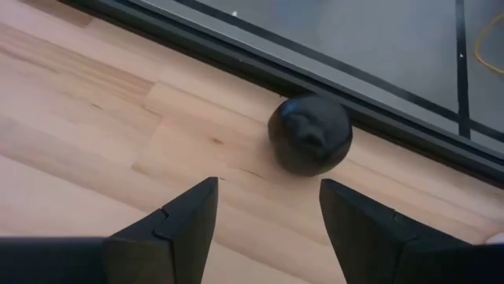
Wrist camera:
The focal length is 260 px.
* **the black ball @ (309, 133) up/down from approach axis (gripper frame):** 4 millimetres up.
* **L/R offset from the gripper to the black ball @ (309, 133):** 27 millimetres right.
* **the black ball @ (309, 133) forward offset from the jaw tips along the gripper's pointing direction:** 59 millimetres.
